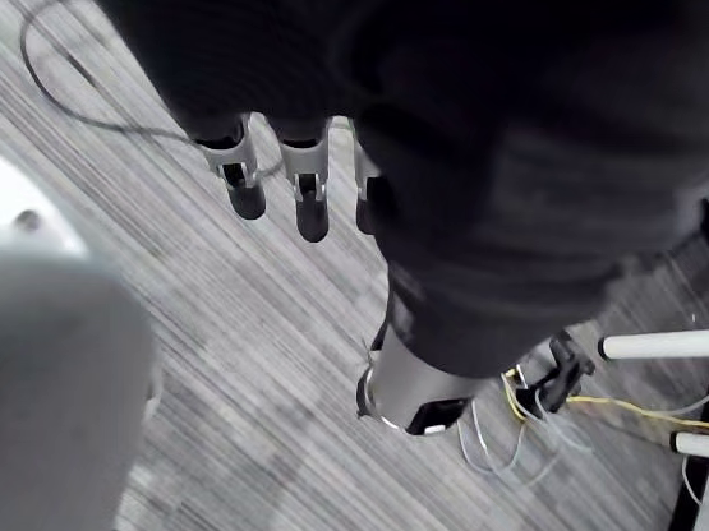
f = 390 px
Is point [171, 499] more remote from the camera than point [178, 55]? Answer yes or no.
yes
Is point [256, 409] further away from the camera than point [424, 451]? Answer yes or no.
no
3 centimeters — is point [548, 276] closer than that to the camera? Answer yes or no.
no
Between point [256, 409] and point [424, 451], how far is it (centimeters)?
34.5
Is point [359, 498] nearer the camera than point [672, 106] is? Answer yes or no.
no
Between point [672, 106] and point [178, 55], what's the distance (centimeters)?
7.8
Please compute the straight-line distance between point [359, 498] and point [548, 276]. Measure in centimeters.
70.6
